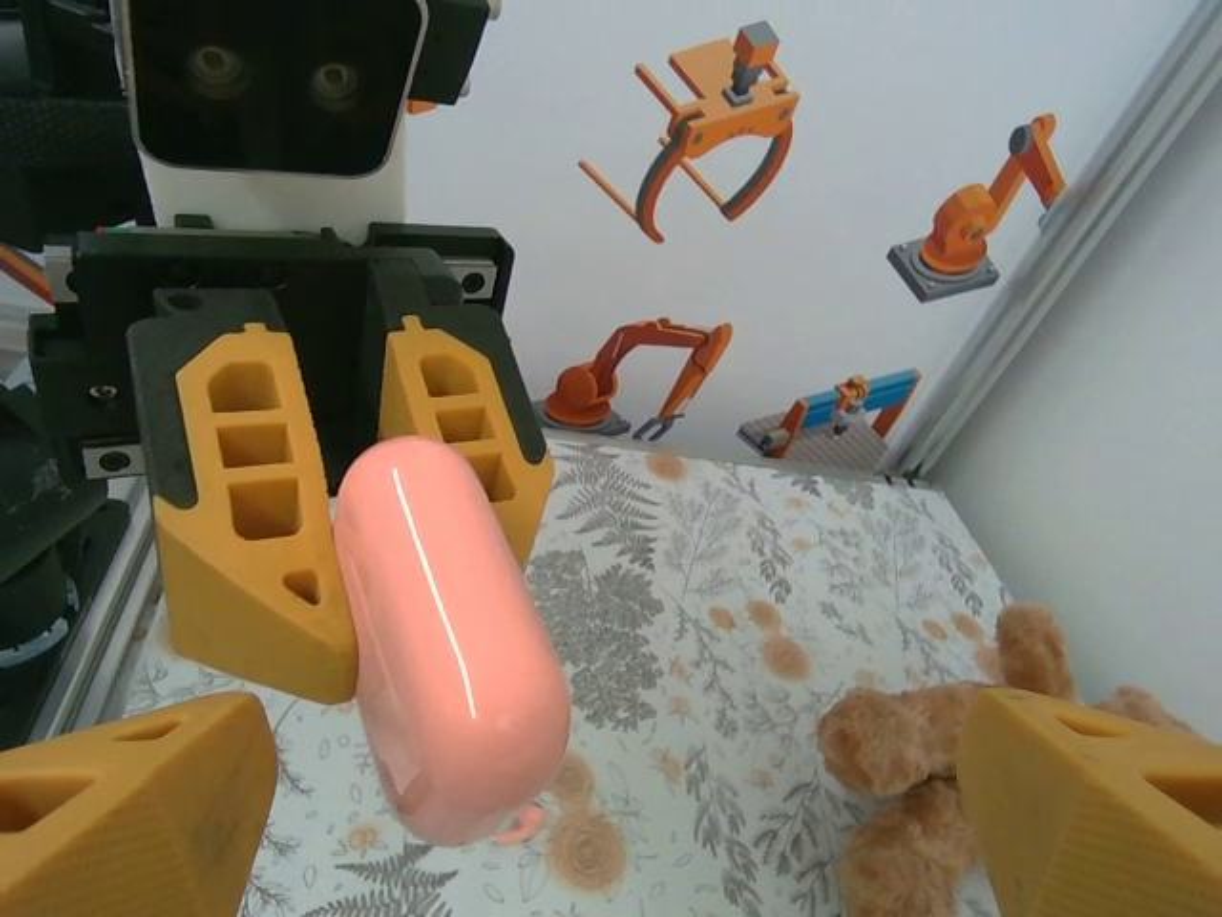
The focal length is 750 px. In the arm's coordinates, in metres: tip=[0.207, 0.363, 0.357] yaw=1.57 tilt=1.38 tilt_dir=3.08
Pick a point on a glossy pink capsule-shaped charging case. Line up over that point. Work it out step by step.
Glossy pink capsule-shaped charging case: at (449, 631)
Going straight down, the gripper lands: below the image
Error right in the image ≈ -0.023 m
Error up in the image ≈ 0.012 m
Image right, in the arm's axes = (cos(yaw), sin(yaw)) = (cos(1.57), sin(1.57)) = (0.001, 1.000)
Image up, in the arm's axes = (-sin(yaw), cos(yaw)) = (-1.000, 0.001)
Move = error right × image right + error up × image up = -0.023 × (0.001, 1.000) + 0.012 × (-1.000, 0.001) = (-0.012, -0.023) m
Target = tip + move = (0.207, 0.363) + (-0.012, -0.023) = (0.195, 0.340) m
Length of the move = √((-0.012)² + (-0.023)²) = 0.026 m
Lined up before moving (within 0.02 m)? 0.026 ≥ 0.02, so no
